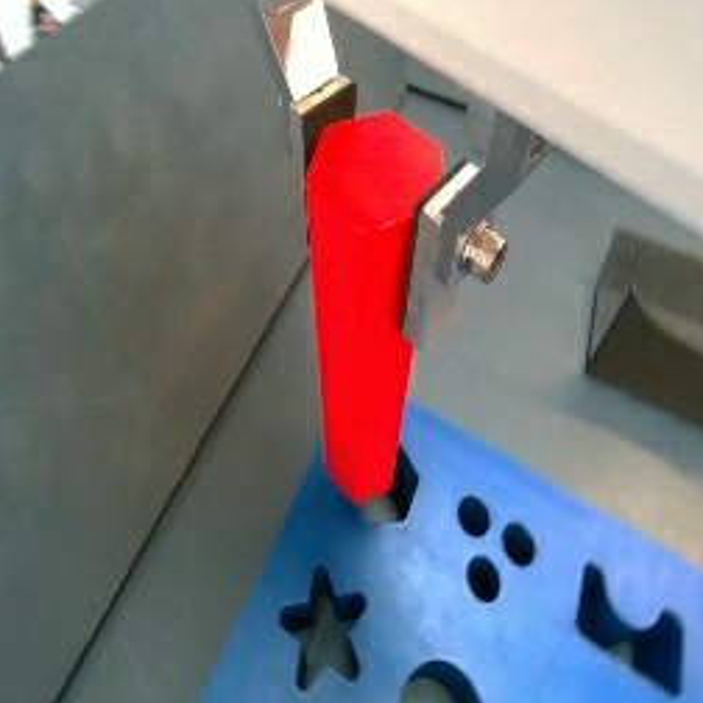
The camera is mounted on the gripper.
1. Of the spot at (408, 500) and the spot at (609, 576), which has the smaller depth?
spot at (609, 576)
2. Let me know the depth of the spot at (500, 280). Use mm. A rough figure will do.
404
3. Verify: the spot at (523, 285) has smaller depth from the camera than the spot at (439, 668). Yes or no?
no
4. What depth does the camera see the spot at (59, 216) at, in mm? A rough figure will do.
261
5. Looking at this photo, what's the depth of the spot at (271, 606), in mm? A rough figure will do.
229
